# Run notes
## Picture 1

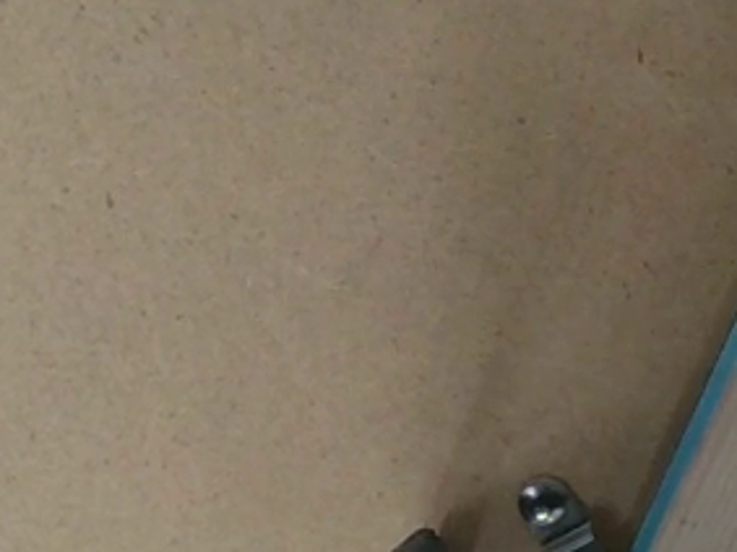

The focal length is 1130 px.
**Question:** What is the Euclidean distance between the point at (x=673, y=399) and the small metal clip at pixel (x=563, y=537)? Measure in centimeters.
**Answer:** 2.5

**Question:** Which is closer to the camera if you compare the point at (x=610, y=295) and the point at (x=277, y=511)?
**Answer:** point at (x=610, y=295)

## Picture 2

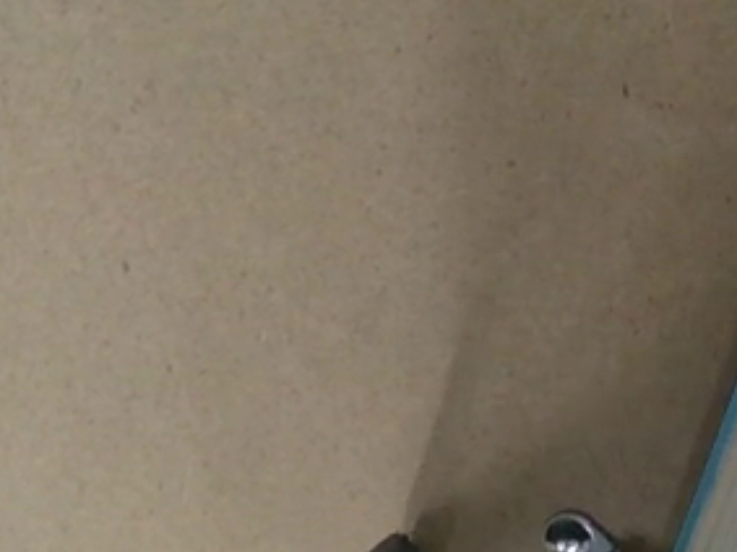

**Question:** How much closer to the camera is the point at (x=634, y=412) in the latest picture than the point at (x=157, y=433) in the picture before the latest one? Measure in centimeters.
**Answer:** 2.3

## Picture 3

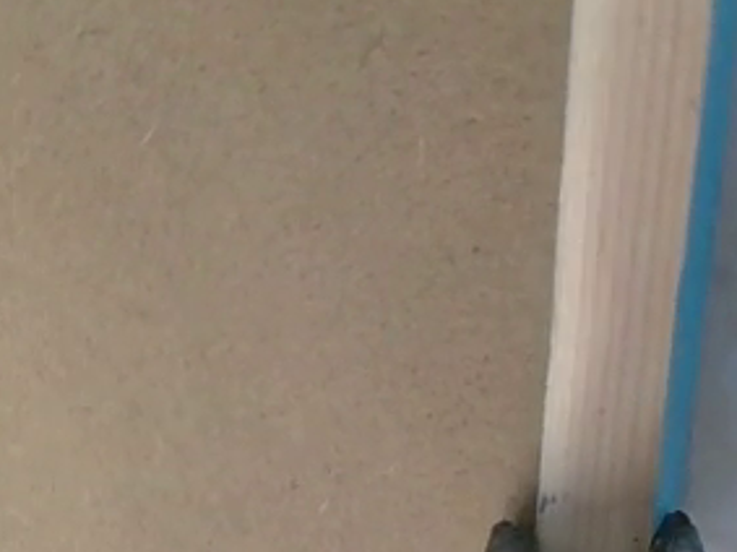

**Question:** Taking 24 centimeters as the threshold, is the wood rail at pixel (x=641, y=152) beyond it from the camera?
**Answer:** no

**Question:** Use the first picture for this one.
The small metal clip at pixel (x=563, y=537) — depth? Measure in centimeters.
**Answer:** 15.0

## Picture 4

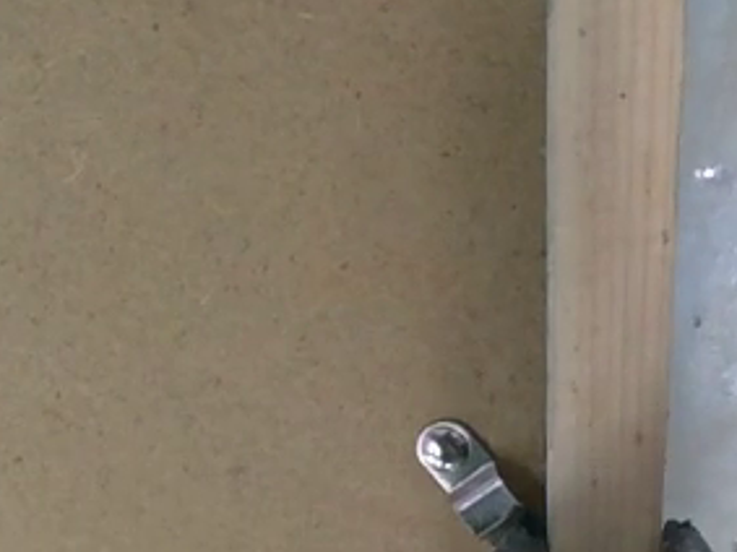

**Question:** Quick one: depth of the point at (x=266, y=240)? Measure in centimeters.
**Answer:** 15.0

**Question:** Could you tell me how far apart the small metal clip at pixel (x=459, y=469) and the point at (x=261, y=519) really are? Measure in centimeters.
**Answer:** 2.9

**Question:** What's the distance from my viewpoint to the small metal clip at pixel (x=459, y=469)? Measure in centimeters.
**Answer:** 15.4

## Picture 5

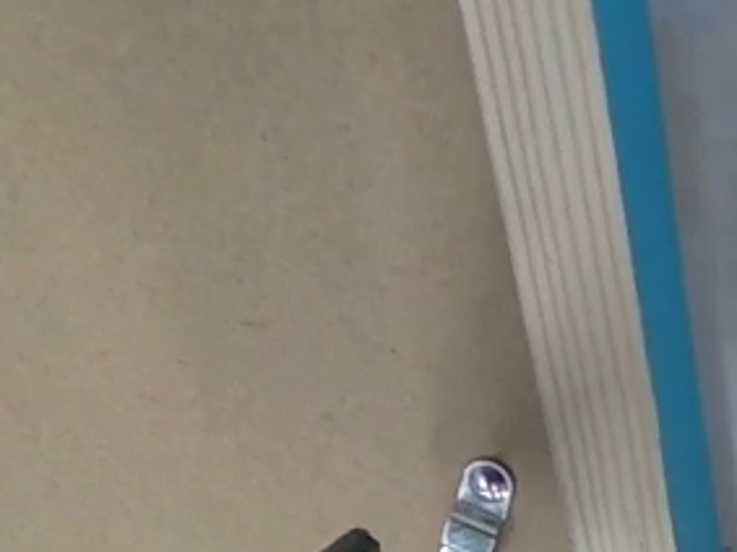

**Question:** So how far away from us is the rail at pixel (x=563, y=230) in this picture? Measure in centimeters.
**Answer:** 13.5

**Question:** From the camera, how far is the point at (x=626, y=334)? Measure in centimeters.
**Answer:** 13.6

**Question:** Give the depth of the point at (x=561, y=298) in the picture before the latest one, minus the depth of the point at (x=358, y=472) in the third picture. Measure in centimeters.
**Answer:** -3.4

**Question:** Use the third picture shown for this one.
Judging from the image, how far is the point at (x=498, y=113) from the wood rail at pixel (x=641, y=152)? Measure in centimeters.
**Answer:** 2.0

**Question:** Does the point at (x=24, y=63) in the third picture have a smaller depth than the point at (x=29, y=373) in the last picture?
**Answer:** yes

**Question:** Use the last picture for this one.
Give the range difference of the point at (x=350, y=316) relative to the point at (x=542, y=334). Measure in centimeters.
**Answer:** 3.3

